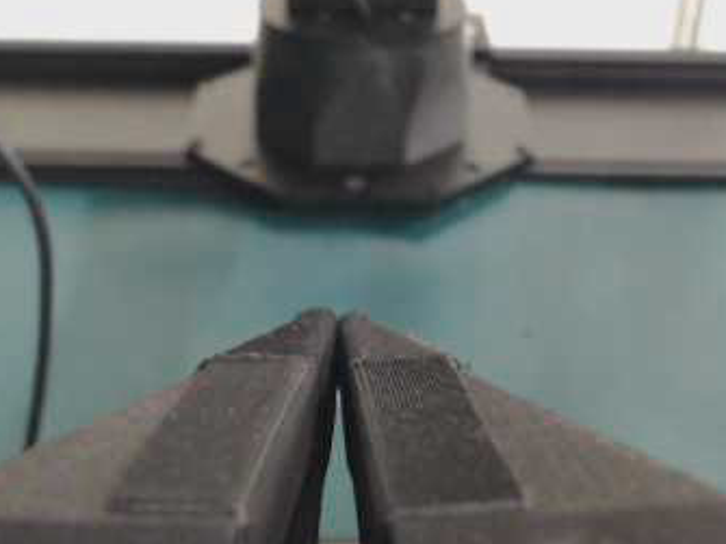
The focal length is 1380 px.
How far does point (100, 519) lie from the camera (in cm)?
6.7

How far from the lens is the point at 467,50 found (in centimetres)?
77.3

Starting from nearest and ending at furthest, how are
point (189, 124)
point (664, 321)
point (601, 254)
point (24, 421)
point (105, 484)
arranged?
point (105, 484) < point (24, 421) < point (664, 321) < point (601, 254) < point (189, 124)

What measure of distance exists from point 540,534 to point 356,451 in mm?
30

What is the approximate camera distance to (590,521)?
66 mm

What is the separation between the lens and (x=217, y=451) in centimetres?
7.9

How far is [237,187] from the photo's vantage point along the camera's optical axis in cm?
77.5

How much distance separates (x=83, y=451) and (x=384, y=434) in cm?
1.8

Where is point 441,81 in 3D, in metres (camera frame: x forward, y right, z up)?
(0.751, 0.042, 0.104)

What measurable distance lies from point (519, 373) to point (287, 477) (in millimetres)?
548

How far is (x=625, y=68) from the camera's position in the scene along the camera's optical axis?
3.058 ft

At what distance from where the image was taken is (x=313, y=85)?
0.738 meters

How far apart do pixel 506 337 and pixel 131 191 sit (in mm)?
256

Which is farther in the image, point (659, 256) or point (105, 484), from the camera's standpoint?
point (659, 256)

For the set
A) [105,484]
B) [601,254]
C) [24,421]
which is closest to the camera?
[105,484]

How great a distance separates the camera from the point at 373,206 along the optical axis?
2.475 feet

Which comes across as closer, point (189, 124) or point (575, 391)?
point (575, 391)

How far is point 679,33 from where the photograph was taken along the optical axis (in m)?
1.165

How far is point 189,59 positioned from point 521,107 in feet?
0.770

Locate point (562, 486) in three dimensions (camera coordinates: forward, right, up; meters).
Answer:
(0.071, 0.010, -0.011)

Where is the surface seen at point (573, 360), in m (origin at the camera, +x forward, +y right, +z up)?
(0.640, 0.098, -0.041)

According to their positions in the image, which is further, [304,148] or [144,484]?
[304,148]

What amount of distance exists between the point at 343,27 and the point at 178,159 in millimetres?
143
